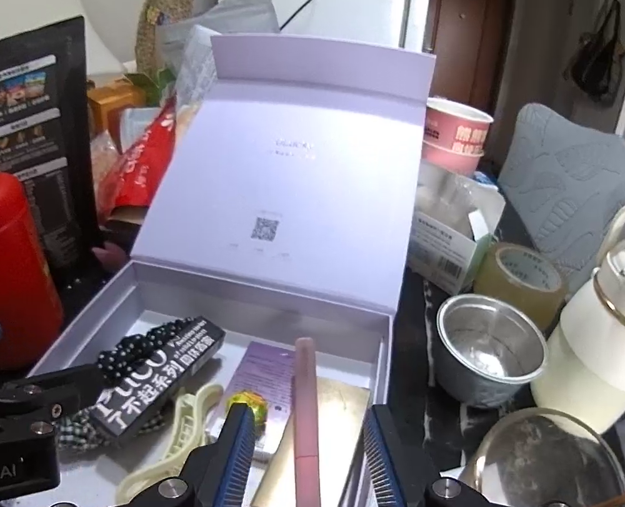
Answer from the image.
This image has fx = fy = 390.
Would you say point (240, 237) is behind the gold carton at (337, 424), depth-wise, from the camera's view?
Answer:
yes
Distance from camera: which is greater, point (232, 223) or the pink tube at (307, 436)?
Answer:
My answer is point (232, 223).
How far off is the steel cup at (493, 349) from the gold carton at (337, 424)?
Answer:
My estimate is 17.9 cm.
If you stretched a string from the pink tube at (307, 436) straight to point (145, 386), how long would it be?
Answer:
10.5 cm
